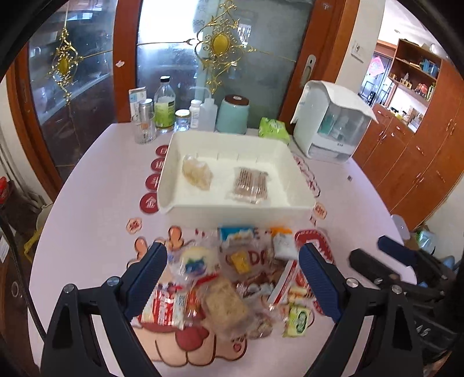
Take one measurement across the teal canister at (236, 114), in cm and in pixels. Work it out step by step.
Actual span ≈ 10.3 cm
Endpoints: (218, 112), (248, 116)
Apparent span = √((248 - 218)² + (116 - 112)²) = 30 px
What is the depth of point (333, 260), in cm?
35.7
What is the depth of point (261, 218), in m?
0.348
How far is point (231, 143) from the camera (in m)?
0.480
